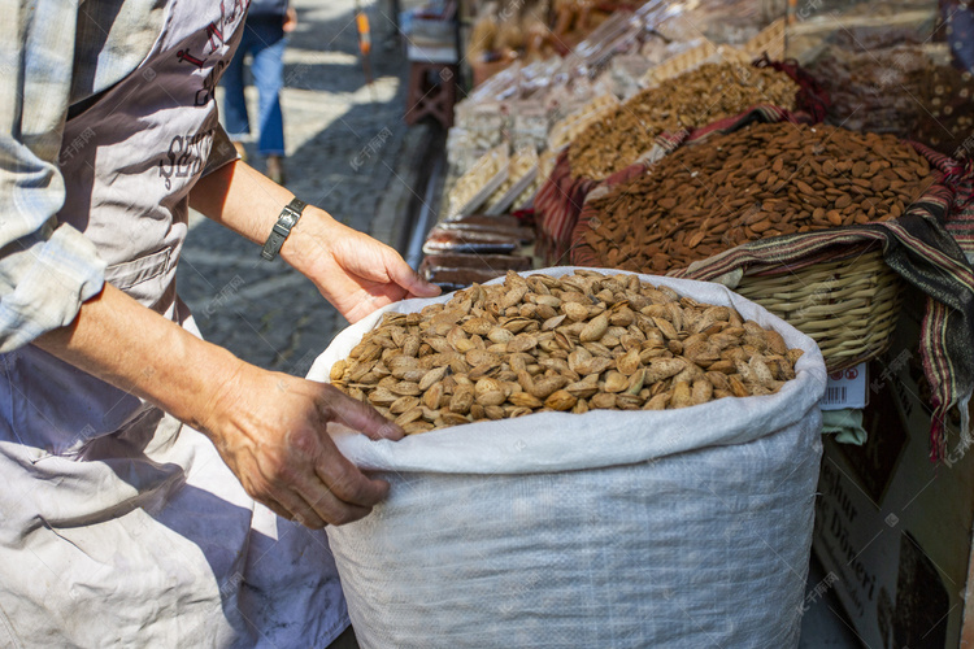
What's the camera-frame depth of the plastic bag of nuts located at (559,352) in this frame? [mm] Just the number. 868
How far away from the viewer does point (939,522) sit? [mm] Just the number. 980
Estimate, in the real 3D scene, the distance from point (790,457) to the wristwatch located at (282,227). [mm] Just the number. 531
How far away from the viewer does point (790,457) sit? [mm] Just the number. 794
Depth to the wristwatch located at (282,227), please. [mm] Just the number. 1041
